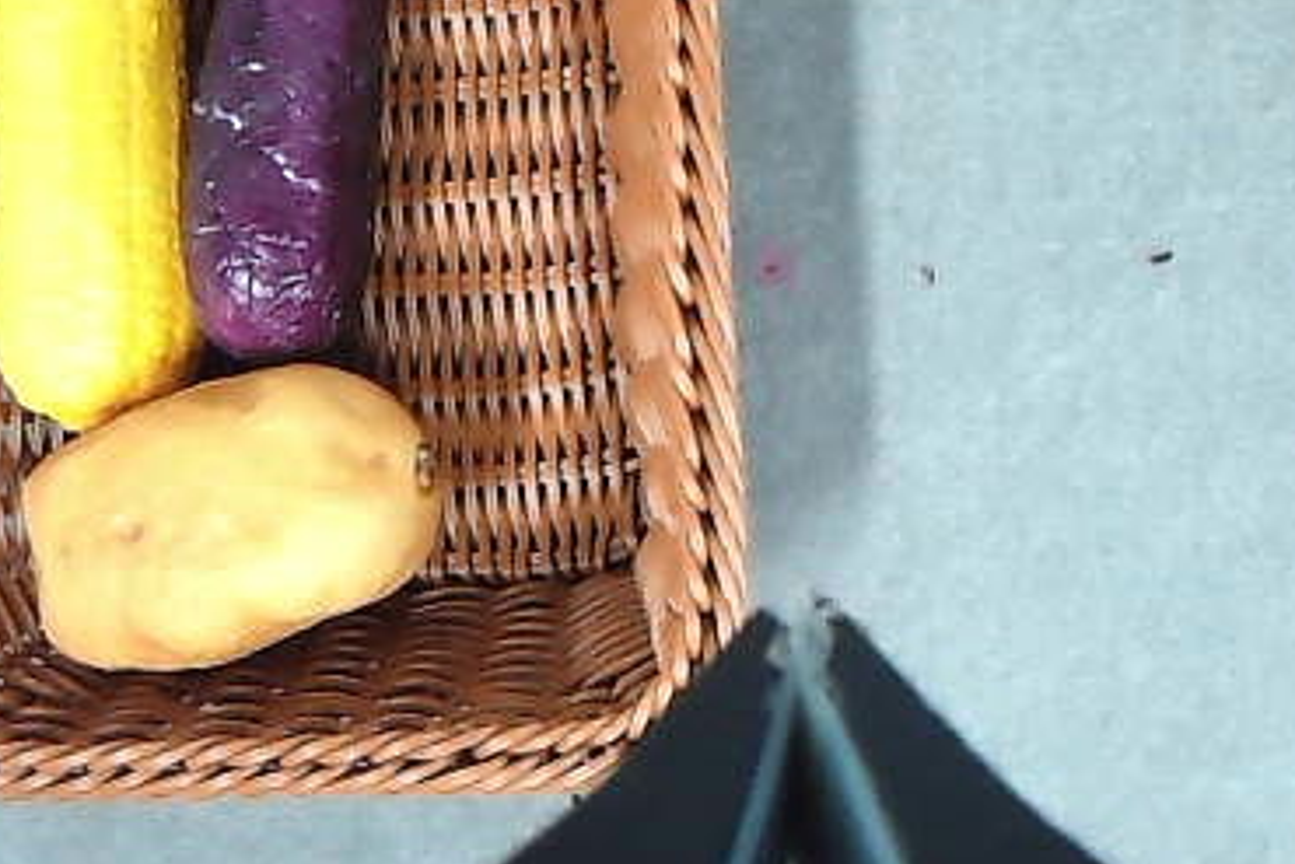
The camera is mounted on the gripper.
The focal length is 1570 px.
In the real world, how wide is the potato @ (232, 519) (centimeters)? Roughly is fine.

I'd say 6 centimeters.

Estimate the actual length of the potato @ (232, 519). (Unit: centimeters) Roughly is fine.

I'd guess 9 centimeters.

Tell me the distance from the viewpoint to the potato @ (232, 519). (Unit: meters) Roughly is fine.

I'd say 0.32 meters.

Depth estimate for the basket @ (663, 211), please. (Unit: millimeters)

Somewhere near 300 millimeters.

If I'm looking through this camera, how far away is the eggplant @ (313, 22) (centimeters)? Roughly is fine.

Looks like 33 centimeters.

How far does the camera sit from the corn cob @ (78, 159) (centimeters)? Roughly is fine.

It's about 33 centimeters away.

